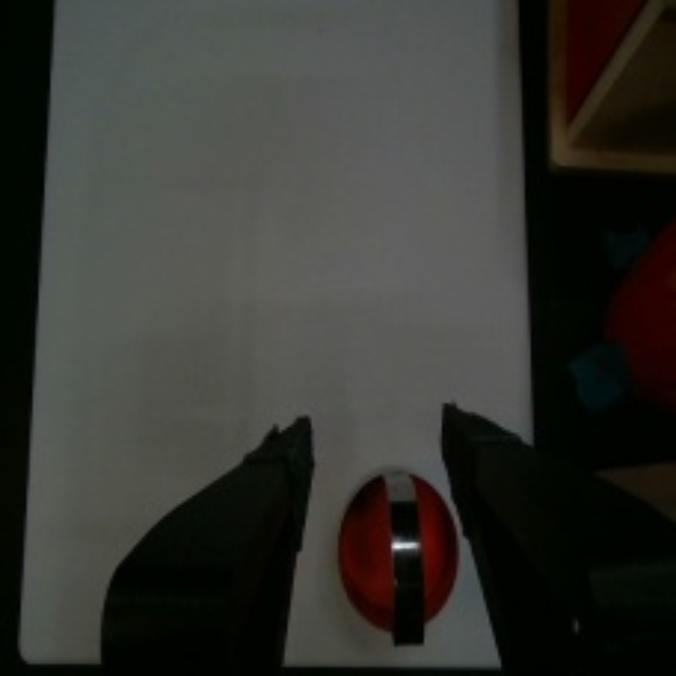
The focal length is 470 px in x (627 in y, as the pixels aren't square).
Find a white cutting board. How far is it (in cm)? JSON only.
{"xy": [259, 214], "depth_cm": 25.8}
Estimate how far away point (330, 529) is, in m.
0.245
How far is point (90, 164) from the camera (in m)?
0.259
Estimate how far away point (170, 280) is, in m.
0.254
